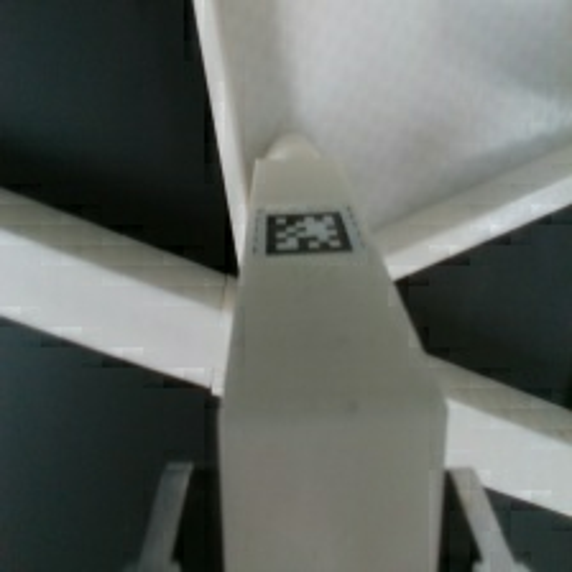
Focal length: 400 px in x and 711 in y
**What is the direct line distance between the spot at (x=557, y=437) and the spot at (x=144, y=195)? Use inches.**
8

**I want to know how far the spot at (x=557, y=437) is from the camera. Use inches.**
7

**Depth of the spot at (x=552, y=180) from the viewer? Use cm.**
19

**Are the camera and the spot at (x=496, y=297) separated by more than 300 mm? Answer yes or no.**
no

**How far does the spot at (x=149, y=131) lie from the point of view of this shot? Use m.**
0.18

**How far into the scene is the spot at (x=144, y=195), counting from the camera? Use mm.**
186

